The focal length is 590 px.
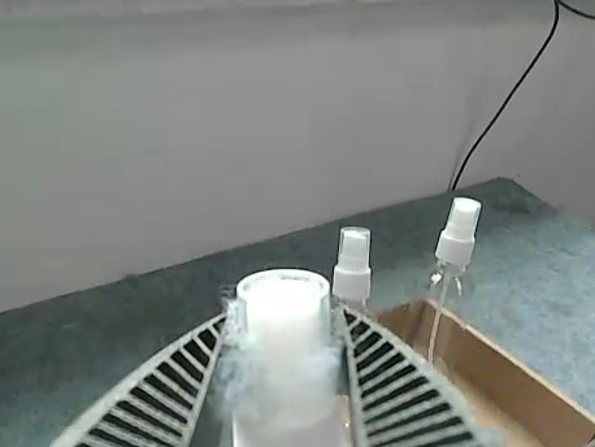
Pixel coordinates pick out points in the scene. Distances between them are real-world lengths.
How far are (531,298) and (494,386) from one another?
17.2 centimetres

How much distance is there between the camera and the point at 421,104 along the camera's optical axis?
67.1 centimetres

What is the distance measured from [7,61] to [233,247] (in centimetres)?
27.3

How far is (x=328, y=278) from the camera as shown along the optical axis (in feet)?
1.886

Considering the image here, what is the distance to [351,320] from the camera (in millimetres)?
127

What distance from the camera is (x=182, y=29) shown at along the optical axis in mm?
467

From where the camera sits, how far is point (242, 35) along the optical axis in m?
0.501

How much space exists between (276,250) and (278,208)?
4.4 centimetres

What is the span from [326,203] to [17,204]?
32.2cm

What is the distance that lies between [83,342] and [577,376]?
402mm

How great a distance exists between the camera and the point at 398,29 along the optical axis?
60.3 cm

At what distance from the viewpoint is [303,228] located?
642 millimetres

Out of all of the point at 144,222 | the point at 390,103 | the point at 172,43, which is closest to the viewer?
the point at 172,43

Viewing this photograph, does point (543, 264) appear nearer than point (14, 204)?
No

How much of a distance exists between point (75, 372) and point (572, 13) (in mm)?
698

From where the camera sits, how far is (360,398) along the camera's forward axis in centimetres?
10.3

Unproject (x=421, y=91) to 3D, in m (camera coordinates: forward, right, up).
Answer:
(0.662, 0.137, 0.146)

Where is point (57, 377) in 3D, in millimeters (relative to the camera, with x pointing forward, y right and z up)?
(424, -177, -114)

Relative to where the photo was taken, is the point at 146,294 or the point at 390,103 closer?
the point at 146,294

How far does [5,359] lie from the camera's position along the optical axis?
0.433 meters

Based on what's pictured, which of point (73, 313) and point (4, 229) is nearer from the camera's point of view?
point (4, 229)

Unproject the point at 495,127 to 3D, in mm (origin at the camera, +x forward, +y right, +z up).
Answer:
(763, 251, 121)

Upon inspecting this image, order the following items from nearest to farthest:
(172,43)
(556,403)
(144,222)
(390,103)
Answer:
(556,403), (172,43), (144,222), (390,103)
